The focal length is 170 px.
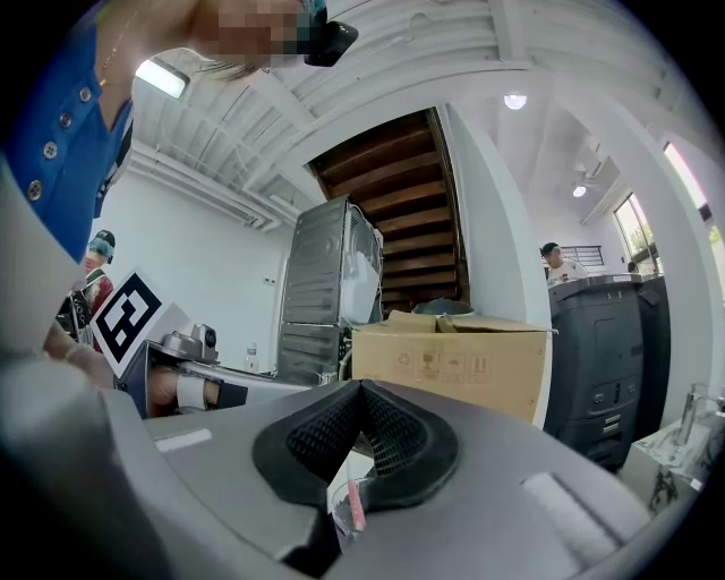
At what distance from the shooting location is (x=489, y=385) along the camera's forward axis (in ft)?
1.030

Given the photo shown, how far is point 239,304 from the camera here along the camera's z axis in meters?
2.154

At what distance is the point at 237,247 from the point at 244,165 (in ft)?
3.729

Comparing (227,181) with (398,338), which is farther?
(227,181)

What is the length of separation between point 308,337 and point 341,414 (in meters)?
0.963

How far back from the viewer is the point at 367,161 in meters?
1.499

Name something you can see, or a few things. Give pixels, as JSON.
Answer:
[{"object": "pink toothbrush", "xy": [357, 503]}]

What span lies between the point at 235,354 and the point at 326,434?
108.65 inches

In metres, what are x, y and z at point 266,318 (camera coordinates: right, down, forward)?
(-1.514, 0.429, 2.488)

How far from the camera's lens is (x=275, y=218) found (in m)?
2.249

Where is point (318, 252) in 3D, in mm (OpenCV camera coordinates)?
(-281, -255, 1066)

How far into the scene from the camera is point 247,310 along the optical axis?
2.244 meters

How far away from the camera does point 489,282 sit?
1.021 meters

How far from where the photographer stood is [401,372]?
0.421 m

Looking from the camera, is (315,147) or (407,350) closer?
(407,350)

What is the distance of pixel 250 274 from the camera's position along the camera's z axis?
7.638ft

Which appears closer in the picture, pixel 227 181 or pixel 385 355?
pixel 385 355

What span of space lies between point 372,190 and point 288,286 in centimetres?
138.0
